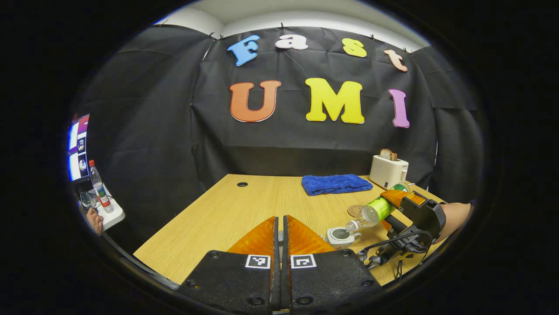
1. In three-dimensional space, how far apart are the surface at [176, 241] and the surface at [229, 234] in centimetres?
14
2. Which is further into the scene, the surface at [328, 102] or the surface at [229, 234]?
surface at [328, 102]
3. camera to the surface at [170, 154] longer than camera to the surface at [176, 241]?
Yes
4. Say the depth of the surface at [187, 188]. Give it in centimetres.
69
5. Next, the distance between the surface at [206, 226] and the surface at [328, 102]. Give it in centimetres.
79
